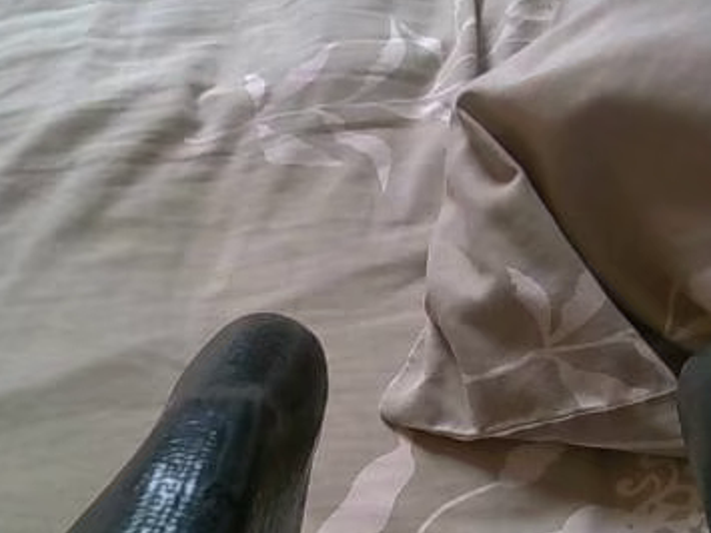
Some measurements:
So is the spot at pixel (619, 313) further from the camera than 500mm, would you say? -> no
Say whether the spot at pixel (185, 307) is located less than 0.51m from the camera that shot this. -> yes
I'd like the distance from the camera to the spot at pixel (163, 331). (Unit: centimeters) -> 34.4cm
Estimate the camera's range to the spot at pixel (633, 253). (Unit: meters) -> 0.277m
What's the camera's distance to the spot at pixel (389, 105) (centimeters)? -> 39.4cm
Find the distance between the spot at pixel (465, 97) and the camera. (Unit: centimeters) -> 29.9cm
